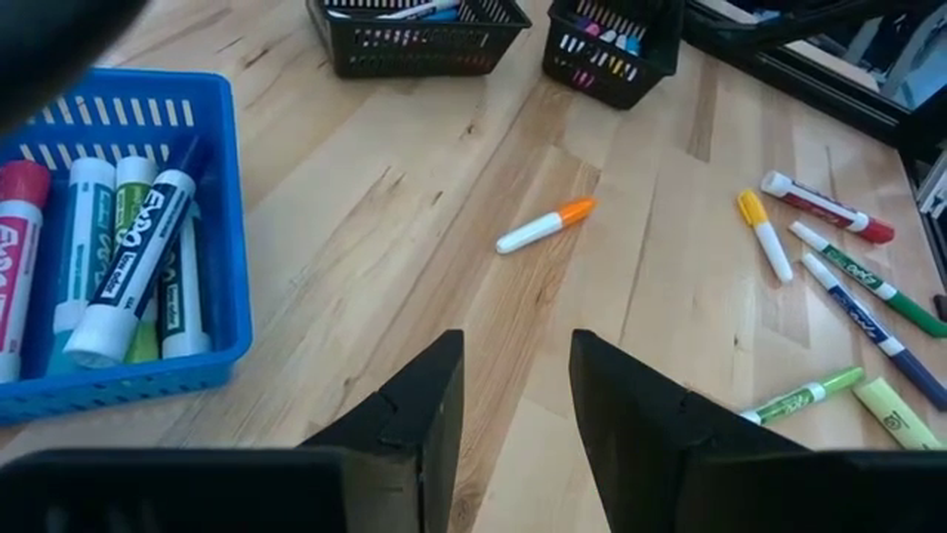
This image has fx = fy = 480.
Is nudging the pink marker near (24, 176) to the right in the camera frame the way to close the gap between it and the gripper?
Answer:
Yes.
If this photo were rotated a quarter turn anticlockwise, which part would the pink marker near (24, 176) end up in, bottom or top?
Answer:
Bottom.
